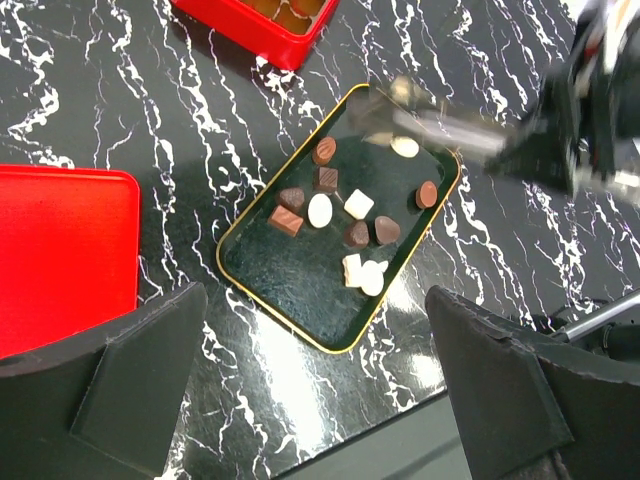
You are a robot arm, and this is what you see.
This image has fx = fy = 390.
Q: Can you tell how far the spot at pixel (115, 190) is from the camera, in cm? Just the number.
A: 40.3
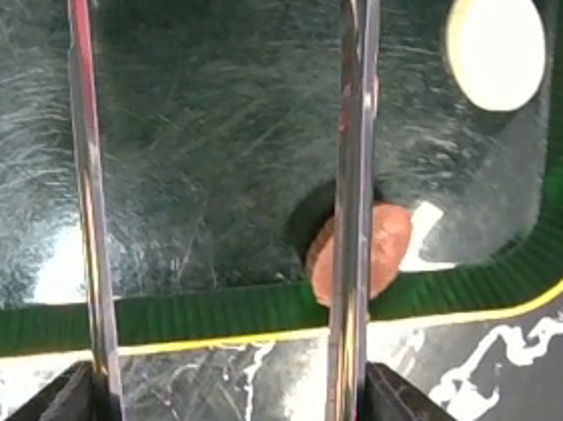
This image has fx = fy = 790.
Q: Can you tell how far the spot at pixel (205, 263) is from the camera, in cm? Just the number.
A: 24.9
